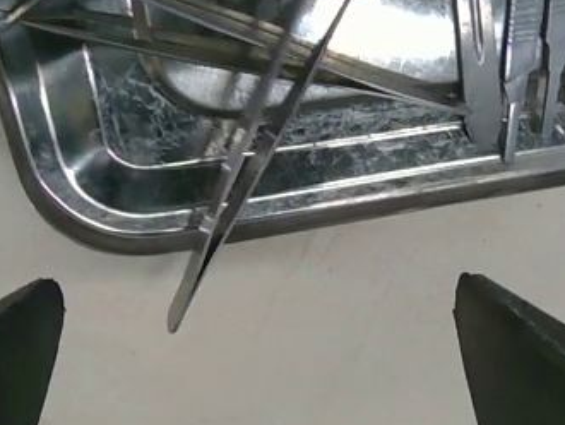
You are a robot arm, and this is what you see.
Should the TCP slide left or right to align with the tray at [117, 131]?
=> Left for the tray at [117, 131].
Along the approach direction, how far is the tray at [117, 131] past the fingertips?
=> Approx. 5.4 centimetres.
